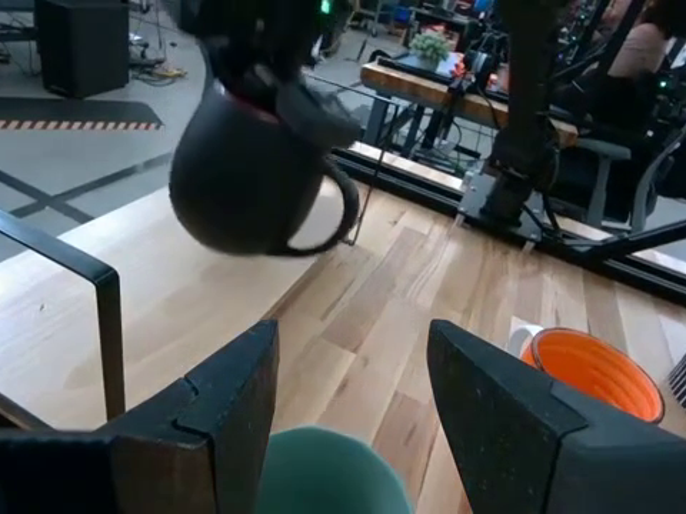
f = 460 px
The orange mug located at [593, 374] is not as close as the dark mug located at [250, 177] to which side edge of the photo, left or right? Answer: left
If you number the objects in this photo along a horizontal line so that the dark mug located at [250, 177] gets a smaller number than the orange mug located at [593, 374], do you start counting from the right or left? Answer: left
